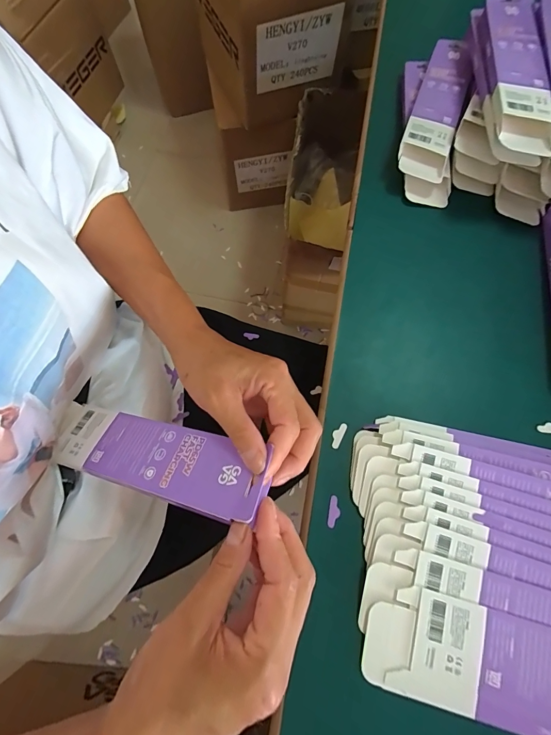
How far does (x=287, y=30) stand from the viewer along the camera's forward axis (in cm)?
66.8

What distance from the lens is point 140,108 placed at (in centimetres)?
132.3

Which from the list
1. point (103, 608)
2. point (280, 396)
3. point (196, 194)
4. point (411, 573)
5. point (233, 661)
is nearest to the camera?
point (233, 661)

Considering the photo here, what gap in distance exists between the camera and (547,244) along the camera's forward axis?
35.3cm

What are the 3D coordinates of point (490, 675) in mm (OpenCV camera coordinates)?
(139, 195, 275)

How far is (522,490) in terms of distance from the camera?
291 millimetres

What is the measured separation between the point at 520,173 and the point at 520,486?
30.4 centimetres

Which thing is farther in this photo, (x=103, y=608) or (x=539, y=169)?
(x=103, y=608)

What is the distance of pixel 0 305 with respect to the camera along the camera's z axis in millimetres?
184

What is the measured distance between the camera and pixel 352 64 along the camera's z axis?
96.7 centimetres

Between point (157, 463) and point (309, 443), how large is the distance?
0.374ft

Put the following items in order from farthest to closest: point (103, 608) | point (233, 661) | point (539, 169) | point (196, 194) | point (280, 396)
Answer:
point (196, 194)
point (103, 608)
point (539, 169)
point (280, 396)
point (233, 661)

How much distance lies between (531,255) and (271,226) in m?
0.952

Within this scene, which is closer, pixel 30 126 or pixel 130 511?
pixel 30 126

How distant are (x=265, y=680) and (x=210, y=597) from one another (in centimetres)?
4.4

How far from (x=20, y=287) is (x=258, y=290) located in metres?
0.984

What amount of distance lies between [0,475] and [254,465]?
6.07 inches

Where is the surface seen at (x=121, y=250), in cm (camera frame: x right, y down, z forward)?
(-14.0, -10.8, 29.3)

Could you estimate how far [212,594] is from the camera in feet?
0.715

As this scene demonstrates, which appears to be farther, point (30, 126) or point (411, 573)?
point (411, 573)

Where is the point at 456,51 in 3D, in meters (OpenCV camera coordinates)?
(0.223, -0.393, 0.384)

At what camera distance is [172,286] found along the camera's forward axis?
29.9 centimetres

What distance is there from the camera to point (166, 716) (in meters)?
0.195
